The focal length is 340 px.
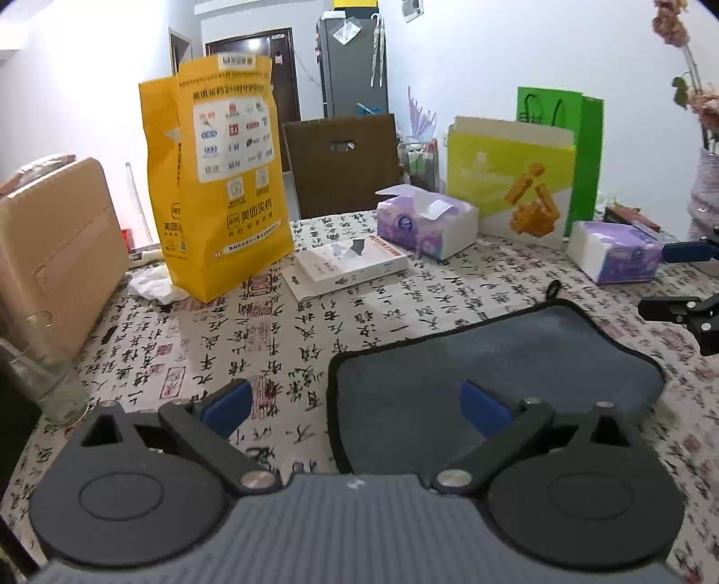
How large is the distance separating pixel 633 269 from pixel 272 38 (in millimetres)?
4950

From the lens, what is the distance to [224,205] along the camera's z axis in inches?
14.55

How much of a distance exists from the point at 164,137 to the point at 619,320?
24.08 inches

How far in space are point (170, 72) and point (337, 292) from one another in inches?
133.48

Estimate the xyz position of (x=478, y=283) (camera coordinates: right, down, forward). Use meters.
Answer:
(0.158, -0.021, 0.419)

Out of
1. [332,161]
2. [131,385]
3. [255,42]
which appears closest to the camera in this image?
[131,385]

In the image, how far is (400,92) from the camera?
2375 millimetres

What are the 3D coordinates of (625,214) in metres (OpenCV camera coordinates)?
(0.592, -0.187, 0.548)

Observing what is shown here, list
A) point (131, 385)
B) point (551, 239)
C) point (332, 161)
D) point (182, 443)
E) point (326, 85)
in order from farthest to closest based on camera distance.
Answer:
point (326, 85) > point (332, 161) > point (551, 239) > point (131, 385) > point (182, 443)

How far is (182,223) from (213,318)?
0.129 meters

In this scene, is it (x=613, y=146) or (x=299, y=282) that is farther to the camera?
(x=613, y=146)

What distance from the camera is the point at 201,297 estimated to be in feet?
1.387

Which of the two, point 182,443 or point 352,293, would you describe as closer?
point 182,443

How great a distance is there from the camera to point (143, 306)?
43.1cm

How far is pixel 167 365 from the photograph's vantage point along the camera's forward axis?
326 mm

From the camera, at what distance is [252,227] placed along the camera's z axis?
1.390ft

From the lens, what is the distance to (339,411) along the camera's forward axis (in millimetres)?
251

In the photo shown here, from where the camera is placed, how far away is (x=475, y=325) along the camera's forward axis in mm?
342

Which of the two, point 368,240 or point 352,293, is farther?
point 368,240

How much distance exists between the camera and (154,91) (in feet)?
0.954

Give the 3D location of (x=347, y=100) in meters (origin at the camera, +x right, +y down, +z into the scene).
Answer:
(-0.090, -1.799, 2.656)

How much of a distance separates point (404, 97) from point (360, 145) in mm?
1639

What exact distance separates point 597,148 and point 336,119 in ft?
2.876
